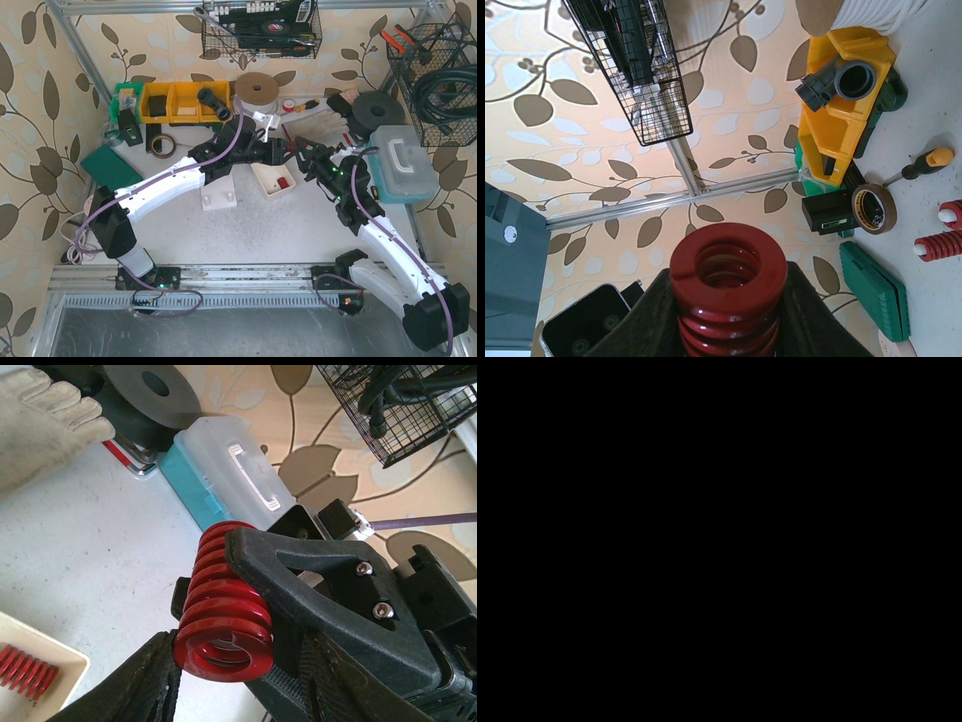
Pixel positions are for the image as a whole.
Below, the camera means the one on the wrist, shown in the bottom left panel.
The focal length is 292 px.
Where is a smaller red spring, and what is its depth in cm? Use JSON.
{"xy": [26, 670], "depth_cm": 26.0}
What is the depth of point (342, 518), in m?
0.191
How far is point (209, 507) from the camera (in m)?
0.496
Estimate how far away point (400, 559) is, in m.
0.531
